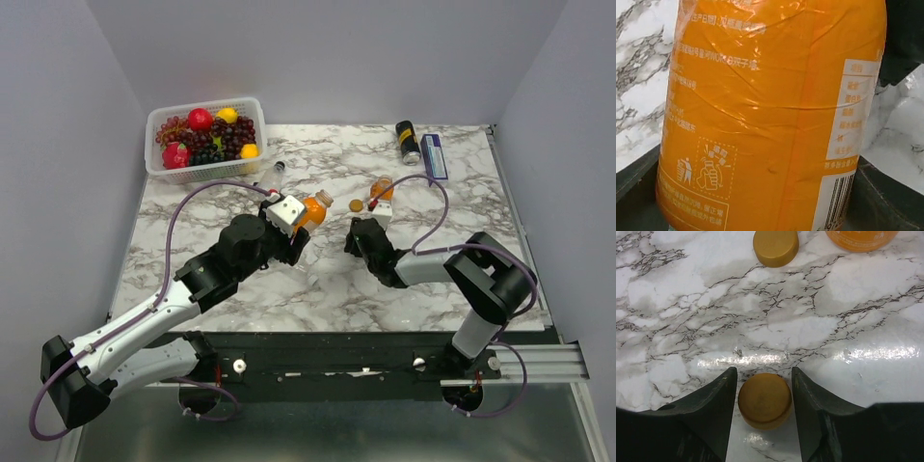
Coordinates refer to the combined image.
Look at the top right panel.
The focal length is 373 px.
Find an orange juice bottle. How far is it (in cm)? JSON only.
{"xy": [773, 63], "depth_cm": 8.9}
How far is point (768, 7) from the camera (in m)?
0.09
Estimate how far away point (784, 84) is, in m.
0.09
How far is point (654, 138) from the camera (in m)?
0.39
